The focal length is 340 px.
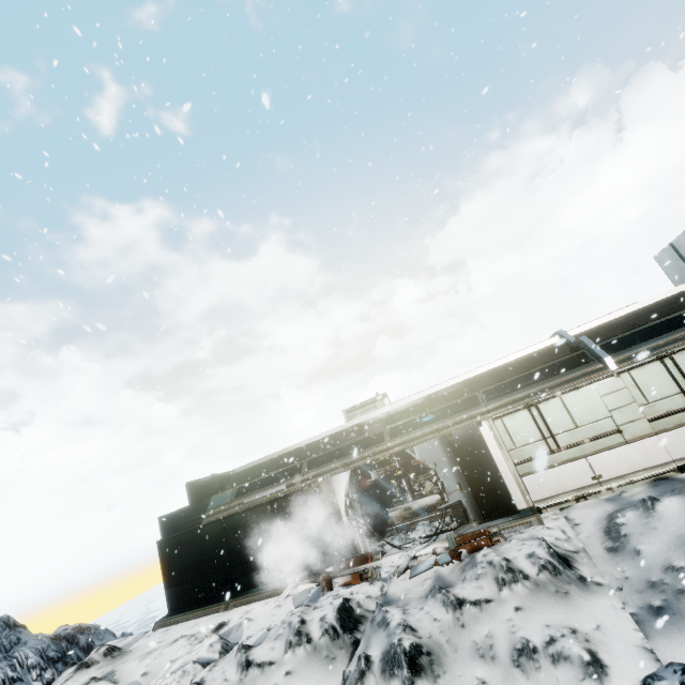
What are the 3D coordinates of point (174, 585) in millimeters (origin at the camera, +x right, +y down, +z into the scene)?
(-6732, 9786, 13766)

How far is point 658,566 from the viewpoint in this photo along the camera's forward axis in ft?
20.3

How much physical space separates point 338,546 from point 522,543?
19.8 ft

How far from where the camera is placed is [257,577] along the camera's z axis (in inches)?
495

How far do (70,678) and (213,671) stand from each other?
6.44m

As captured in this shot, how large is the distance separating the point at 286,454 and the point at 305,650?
883 centimetres

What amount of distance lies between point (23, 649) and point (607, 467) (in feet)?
64.6

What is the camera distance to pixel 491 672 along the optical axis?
568 centimetres

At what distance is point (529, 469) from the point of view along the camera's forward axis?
33.1ft

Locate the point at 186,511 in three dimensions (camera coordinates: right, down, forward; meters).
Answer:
(-6.97, 7.55, 15.34)

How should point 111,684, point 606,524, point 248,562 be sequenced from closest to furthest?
point 606,524, point 111,684, point 248,562

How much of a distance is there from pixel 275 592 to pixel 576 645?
30.3 ft

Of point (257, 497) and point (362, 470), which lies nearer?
point (257, 497)

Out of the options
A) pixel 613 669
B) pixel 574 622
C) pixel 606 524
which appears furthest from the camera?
pixel 606 524

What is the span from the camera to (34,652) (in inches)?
464

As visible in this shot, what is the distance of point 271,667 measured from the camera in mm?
7445

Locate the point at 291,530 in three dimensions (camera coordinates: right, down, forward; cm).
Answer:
(-184, 680, 1240)

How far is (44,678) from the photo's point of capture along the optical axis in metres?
11.2

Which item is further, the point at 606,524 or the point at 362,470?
the point at 362,470

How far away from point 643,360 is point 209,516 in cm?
1625

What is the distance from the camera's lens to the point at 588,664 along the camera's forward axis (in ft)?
16.8

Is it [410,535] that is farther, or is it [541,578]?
[410,535]

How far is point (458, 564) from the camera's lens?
344 inches
